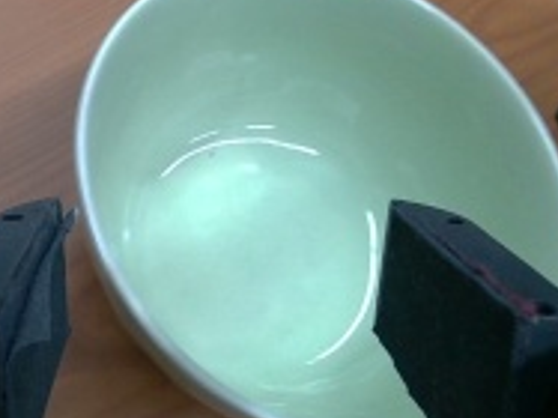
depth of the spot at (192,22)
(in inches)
6.7 in
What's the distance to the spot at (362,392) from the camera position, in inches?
6.9 in
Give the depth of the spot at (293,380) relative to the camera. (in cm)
19.0 cm
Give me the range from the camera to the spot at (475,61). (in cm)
18.5 cm
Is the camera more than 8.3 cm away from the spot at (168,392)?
yep
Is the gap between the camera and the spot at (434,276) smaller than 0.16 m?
yep
